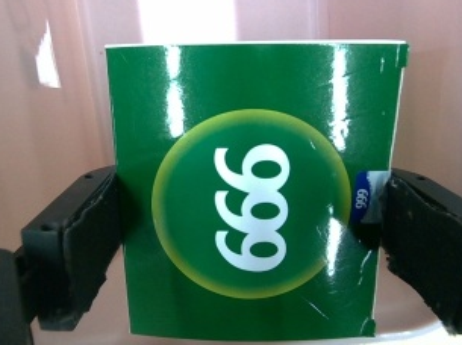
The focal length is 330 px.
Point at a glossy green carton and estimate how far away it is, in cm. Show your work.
Position in the image: (255, 133)
Edge pixels: (120, 194), (373, 189)
Size in pixels = sqrt((373 - 120)^2 + (194 - 189)^2) = 253 px
Real size: about 6.7 cm
Distance from the camera = focal length * real size / size in pixels = 330 * 6.7 / 253 = 8.7 cm
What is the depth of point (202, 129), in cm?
8.3
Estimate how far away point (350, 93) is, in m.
0.08
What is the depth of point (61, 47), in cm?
20.0
